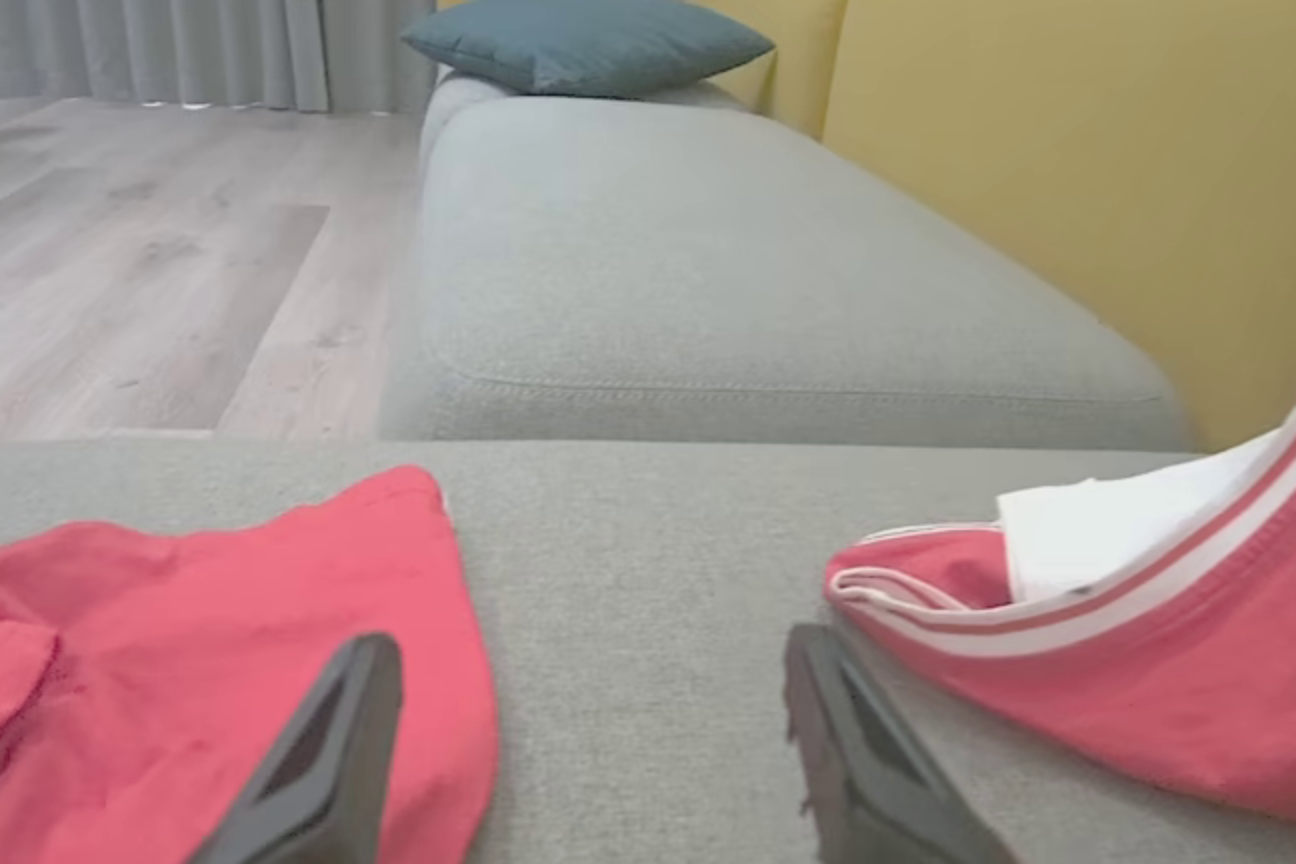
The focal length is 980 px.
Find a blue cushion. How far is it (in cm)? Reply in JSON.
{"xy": [587, 35], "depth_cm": 155.1}
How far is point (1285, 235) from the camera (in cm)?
64.1
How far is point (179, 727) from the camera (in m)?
0.249
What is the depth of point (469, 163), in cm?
107.0
